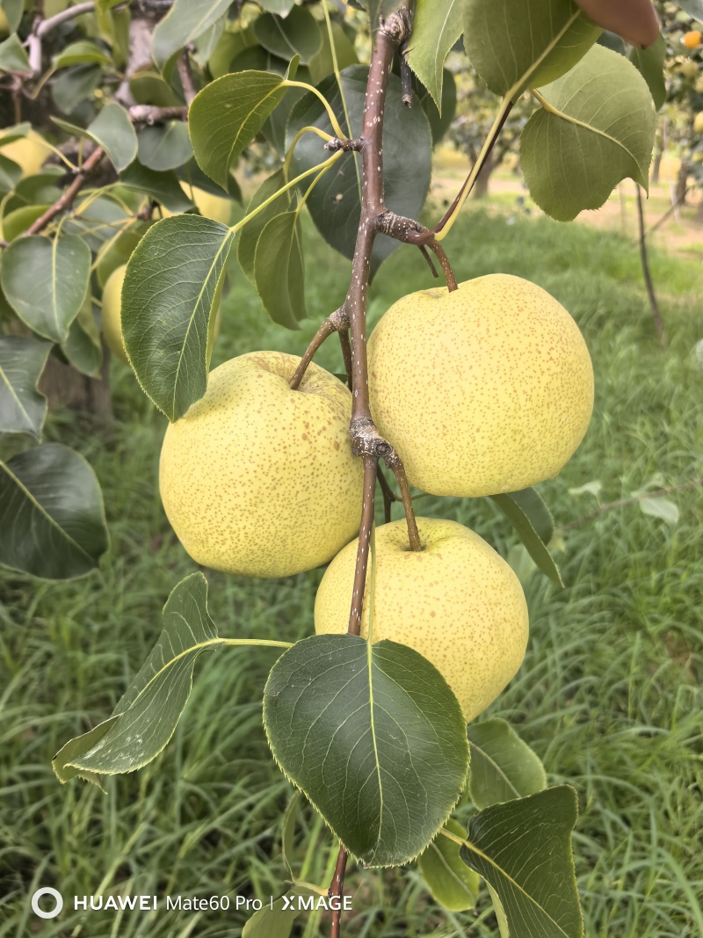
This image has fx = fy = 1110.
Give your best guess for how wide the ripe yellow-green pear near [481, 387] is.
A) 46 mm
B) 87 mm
B
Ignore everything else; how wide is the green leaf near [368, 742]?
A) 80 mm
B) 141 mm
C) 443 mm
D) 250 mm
A
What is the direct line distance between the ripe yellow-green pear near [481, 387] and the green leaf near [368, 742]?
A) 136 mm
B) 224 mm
A
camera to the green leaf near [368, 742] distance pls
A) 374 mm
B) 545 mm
A
